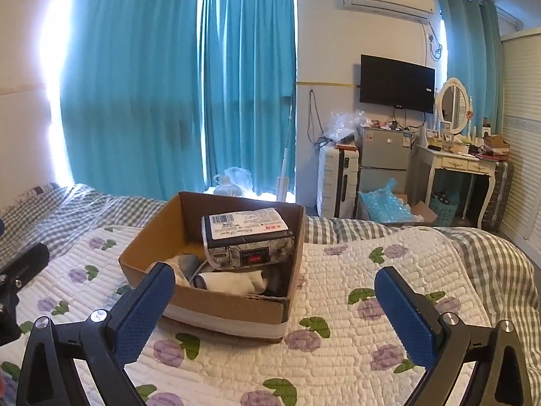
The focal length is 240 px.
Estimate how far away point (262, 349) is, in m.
0.262
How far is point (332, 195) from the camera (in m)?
1.794
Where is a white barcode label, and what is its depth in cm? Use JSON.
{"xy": [230, 225], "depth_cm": 30.9}
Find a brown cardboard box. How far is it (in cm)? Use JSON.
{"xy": [174, 232], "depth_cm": 38.2}
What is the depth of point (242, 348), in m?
0.261
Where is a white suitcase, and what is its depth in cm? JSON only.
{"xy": [338, 169], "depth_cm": 170.7}
